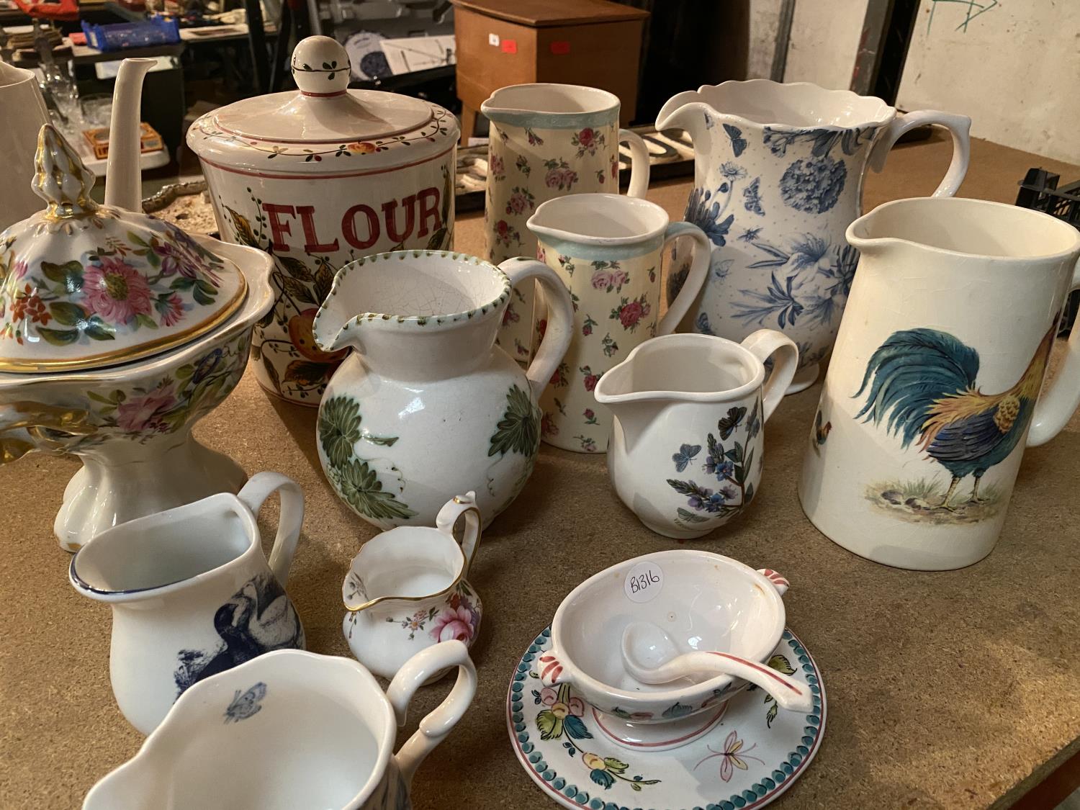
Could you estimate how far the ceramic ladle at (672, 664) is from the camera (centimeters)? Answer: 51.7 cm
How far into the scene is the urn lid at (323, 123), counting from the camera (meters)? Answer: 0.658 m
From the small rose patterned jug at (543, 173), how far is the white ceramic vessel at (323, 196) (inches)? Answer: 6.3 in
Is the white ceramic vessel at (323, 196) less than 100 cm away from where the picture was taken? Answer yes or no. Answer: yes
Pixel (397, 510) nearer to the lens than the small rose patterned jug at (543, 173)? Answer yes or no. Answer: yes
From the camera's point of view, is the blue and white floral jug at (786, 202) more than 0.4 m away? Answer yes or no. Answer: yes
